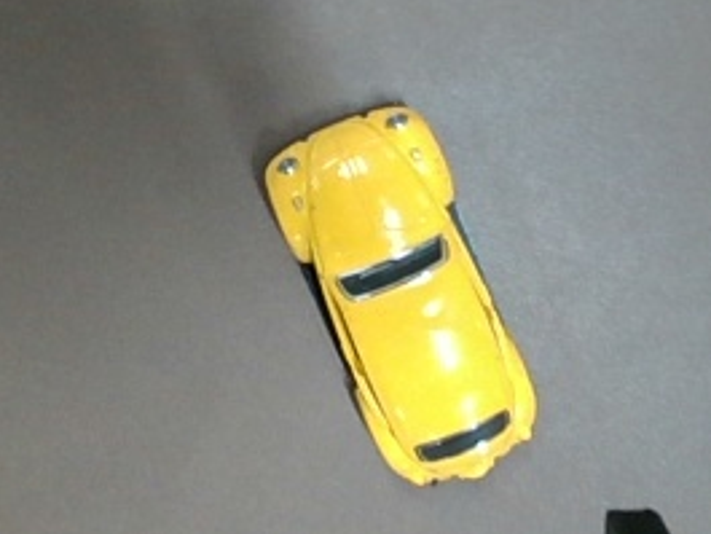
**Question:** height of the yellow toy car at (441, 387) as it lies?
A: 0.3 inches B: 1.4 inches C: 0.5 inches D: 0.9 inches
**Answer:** B: 1.4 inches

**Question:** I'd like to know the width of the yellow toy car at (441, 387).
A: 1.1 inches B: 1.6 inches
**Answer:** B: 1.6 inches

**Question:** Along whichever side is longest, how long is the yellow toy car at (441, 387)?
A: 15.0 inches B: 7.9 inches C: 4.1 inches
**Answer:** C: 4.1 inches

